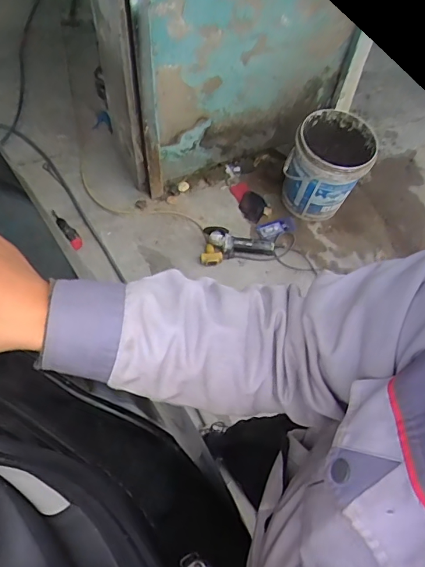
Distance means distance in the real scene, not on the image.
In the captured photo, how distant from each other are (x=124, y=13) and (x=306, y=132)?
725mm

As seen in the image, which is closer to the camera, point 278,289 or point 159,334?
point 159,334

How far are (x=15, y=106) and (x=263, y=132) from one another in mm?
1145

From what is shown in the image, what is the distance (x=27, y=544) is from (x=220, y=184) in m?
1.558

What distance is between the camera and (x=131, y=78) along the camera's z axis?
1402 mm

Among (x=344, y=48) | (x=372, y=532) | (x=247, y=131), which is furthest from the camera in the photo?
(x=247, y=131)

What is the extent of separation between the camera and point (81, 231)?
1.709 m

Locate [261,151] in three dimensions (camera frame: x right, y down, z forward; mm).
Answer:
(207, -564, 1907)

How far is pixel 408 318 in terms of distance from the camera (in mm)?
294

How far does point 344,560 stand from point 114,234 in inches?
61.71

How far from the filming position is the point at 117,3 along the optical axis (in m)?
1.210

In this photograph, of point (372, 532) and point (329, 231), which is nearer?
point (372, 532)

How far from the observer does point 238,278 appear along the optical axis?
1.743 m

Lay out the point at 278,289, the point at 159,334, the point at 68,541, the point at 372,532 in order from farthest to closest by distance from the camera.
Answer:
the point at 68,541
the point at 278,289
the point at 159,334
the point at 372,532

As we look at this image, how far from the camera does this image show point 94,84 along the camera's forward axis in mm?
2045

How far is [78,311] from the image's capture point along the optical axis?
32.3cm

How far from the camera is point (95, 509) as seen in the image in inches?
20.13

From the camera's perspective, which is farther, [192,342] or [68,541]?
[68,541]

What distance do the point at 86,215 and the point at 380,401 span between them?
5.366 ft

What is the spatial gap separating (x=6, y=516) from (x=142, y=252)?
1.290m

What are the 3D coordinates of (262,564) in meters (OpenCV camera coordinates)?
(0.045, 0.249, 0.397)

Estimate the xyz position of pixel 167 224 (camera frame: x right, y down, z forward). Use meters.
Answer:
(-0.178, -0.233, 1.768)

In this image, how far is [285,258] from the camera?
1.716 meters
